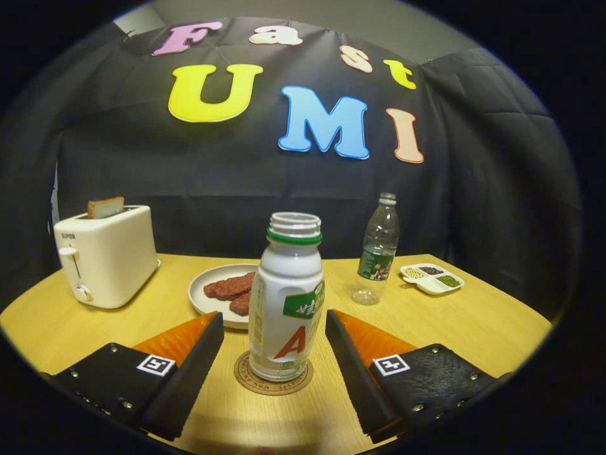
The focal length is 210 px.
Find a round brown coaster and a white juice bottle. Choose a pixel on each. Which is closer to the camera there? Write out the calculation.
Round brown coaster: at (264, 386), depth ~ 16.4 cm
White juice bottle: at (287, 298), depth ~ 12.5 cm
Depths: 12.5 < 16.4
Closer: white juice bottle
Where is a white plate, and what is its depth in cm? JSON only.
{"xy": [204, 303], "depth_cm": 32.0}
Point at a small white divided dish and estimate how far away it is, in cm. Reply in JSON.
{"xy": [429, 284], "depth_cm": 37.6}
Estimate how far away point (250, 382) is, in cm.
16.9
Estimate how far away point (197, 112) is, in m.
0.495
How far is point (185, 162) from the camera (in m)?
0.525
